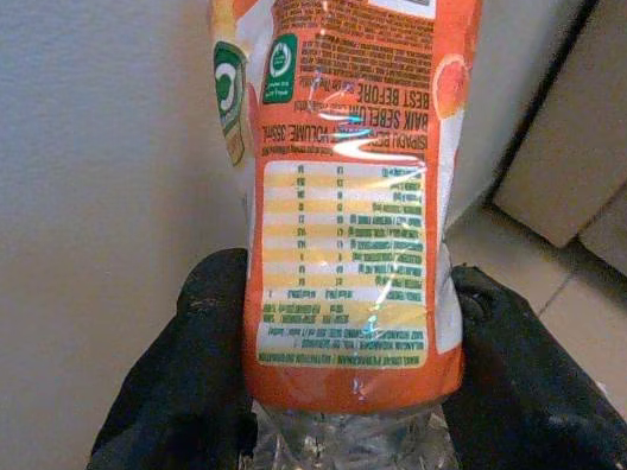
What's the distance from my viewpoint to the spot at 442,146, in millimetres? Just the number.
75

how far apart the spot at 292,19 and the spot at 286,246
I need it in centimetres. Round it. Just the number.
3

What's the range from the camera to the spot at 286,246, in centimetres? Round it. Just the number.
7

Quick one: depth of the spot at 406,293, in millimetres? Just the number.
68

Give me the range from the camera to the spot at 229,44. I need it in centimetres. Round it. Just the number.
8

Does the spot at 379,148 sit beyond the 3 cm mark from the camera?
Yes

